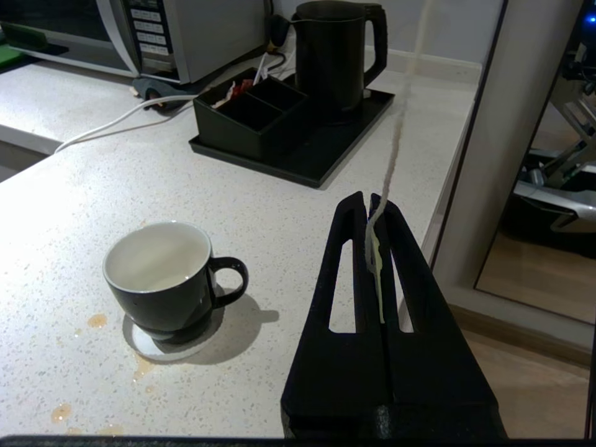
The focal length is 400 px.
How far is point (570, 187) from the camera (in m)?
1.639
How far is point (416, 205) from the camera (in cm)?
55.9
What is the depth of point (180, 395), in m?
0.360
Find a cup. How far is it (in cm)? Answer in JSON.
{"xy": [161, 279], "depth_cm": 34.9}
